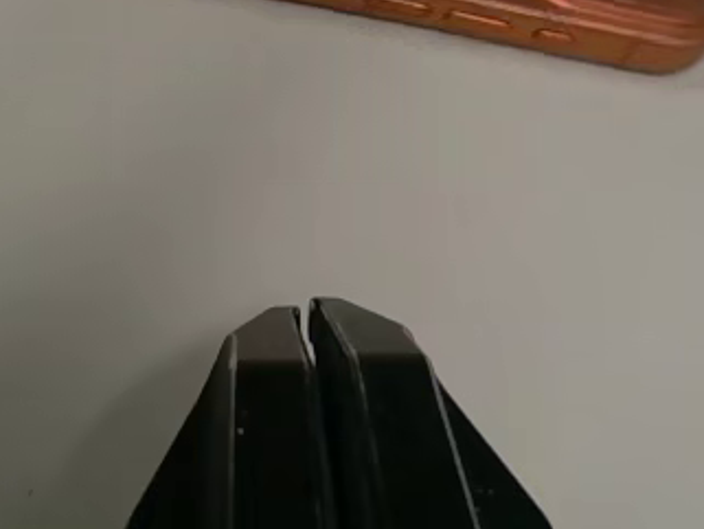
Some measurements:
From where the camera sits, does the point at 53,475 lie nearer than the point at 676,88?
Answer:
Yes.
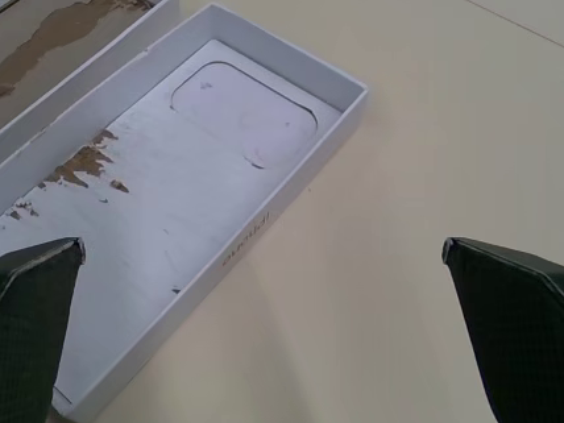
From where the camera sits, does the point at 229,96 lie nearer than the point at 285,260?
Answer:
No.
